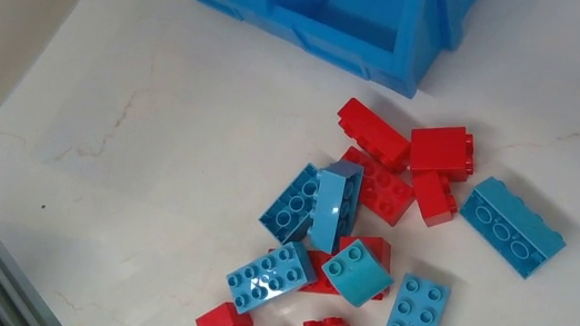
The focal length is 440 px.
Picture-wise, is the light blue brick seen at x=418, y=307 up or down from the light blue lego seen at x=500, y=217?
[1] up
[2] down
[2]
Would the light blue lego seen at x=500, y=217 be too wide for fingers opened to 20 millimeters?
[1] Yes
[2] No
[1]
